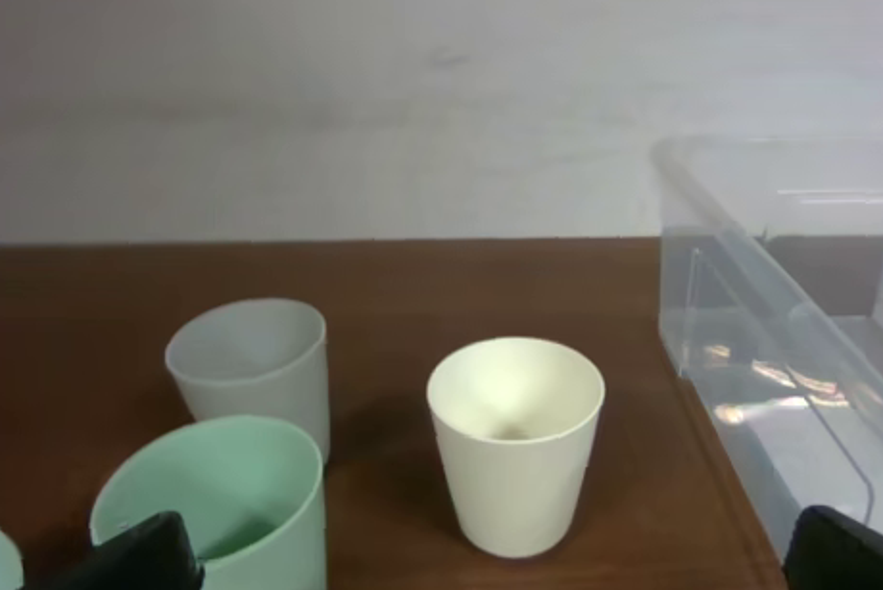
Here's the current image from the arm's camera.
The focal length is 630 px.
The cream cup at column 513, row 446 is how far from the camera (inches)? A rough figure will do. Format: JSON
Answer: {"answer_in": 10}
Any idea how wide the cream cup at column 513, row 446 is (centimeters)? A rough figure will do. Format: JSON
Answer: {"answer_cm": 7}
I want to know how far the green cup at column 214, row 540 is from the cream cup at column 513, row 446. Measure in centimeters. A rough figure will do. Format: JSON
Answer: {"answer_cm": 14}
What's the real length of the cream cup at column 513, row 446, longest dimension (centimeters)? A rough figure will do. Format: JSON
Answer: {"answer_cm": 10}
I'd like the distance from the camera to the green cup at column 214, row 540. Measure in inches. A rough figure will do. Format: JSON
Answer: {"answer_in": 11}
